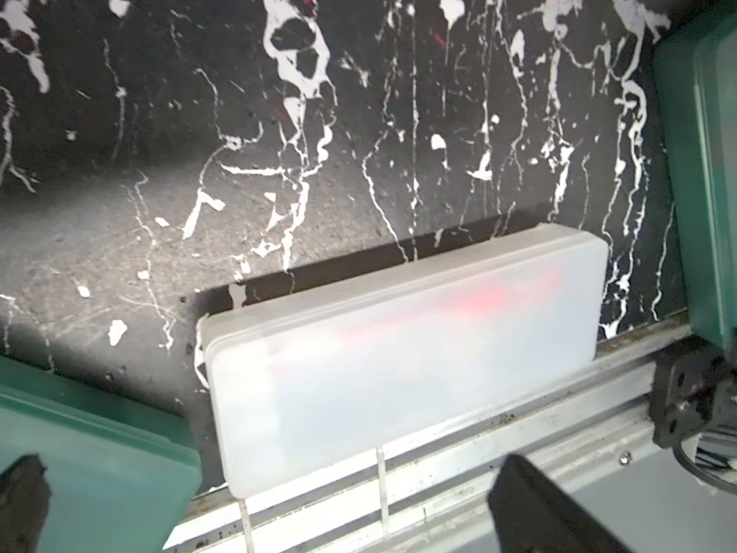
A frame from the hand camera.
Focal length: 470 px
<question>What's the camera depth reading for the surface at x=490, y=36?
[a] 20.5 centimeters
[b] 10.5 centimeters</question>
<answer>a</answer>
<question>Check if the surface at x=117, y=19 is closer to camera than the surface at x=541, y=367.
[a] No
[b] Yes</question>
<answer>b</answer>
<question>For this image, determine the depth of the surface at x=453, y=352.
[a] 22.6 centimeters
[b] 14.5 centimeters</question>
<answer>a</answer>
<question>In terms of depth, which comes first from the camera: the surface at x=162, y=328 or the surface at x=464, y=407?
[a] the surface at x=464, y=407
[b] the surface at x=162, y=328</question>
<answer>b</answer>
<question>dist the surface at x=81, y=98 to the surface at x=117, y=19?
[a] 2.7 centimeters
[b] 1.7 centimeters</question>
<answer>a</answer>
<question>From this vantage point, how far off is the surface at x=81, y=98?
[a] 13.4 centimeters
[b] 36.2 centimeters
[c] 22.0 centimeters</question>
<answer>a</answer>
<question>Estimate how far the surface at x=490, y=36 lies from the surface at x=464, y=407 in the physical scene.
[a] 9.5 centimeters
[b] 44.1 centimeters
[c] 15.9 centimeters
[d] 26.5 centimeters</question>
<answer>c</answer>
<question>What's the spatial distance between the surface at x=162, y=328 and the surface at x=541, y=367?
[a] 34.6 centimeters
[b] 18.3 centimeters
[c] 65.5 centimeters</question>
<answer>b</answer>
